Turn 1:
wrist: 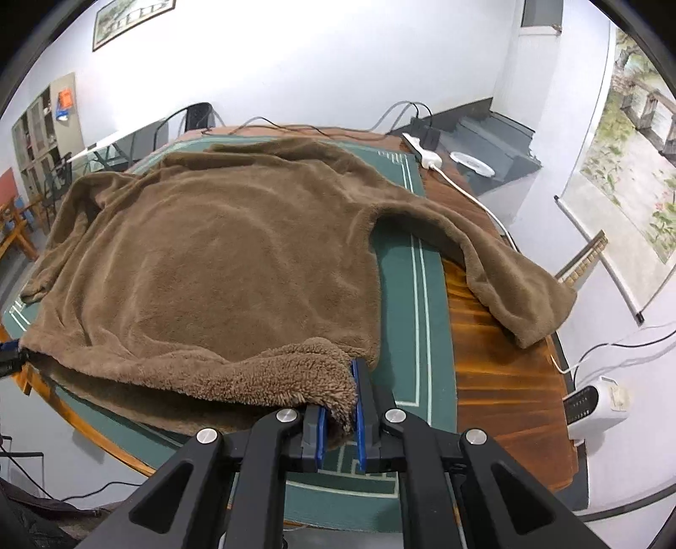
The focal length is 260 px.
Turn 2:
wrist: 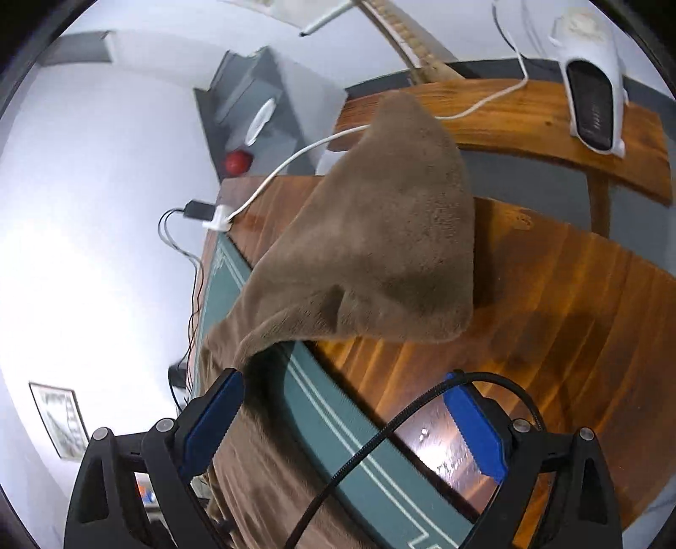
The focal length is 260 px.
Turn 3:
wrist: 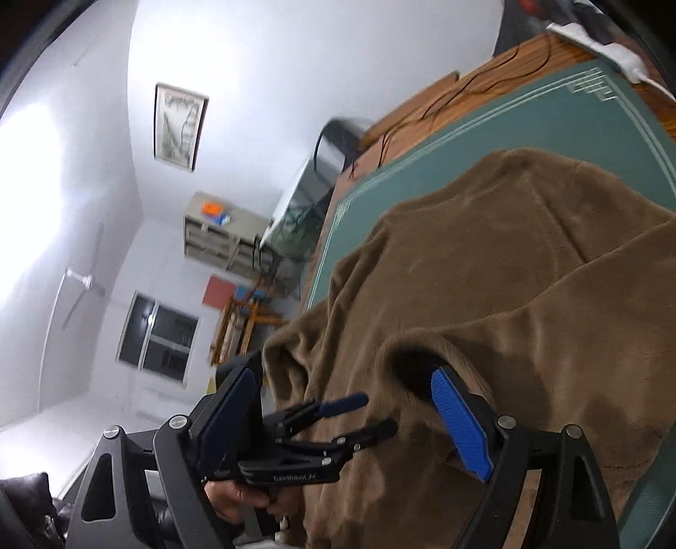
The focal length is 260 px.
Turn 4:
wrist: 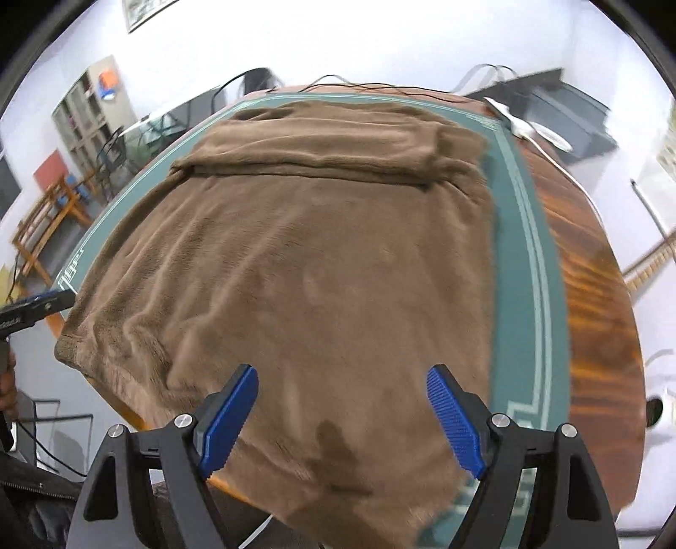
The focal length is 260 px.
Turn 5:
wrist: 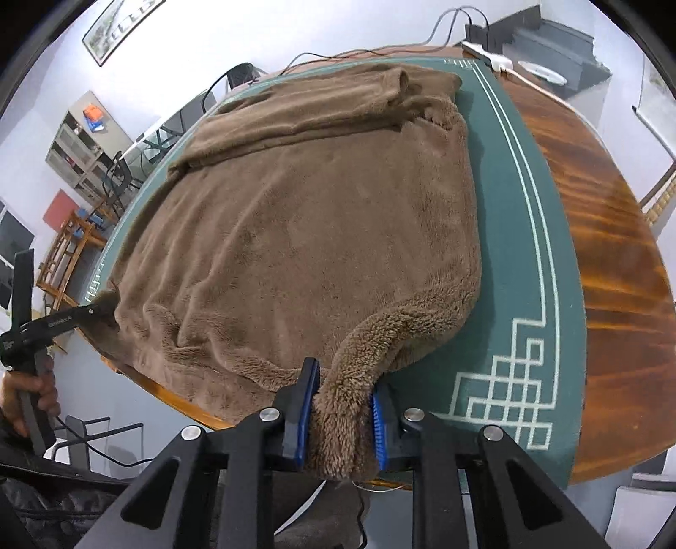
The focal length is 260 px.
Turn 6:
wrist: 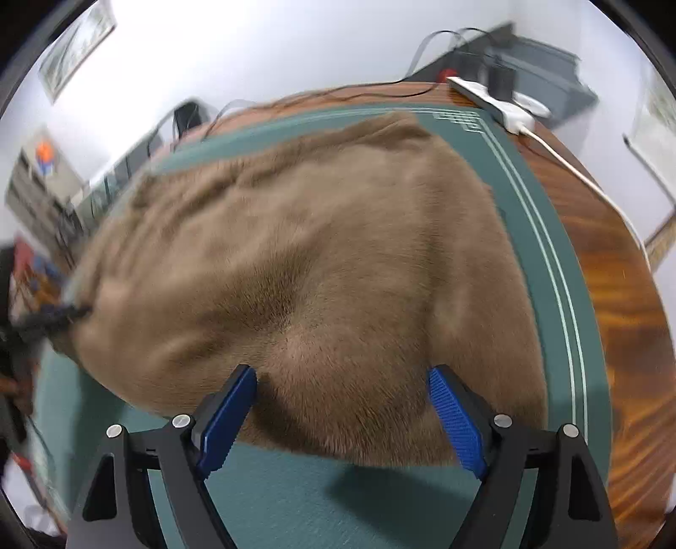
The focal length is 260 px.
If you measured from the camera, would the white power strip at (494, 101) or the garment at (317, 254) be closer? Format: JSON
{"answer": "garment"}
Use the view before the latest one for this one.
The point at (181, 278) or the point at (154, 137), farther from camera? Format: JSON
{"answer": "point at (154, 137)"}
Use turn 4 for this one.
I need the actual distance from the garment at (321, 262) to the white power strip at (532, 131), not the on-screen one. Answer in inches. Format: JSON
{"answer_in": 23.4}
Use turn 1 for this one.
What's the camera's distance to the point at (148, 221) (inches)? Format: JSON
{"answer_in": 12.2}
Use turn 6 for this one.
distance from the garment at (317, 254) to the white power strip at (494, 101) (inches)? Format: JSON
{"answer_in": 16.2}
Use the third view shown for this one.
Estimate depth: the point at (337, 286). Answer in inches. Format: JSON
{"answer_in": 18.5}
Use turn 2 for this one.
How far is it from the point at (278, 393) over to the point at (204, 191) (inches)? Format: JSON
{"answer_in": 76.1}
